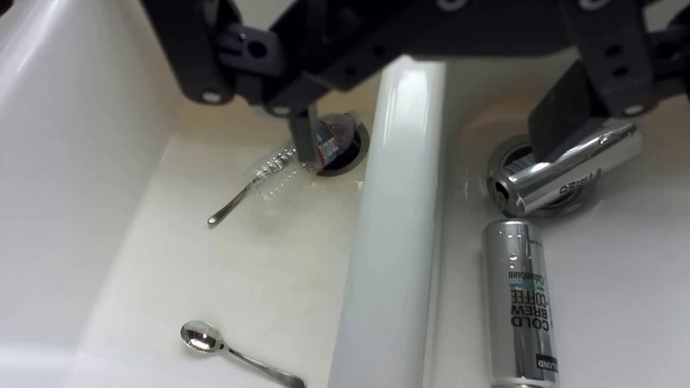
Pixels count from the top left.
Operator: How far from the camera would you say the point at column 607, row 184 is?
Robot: It's 0.280 meters away.
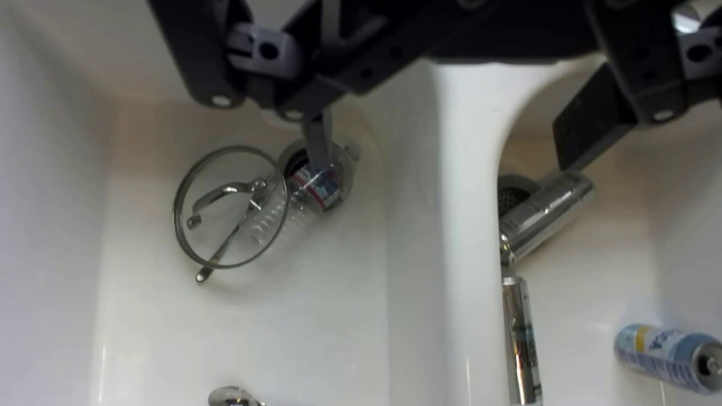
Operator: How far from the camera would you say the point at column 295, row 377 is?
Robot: It's 0.292 meters away.
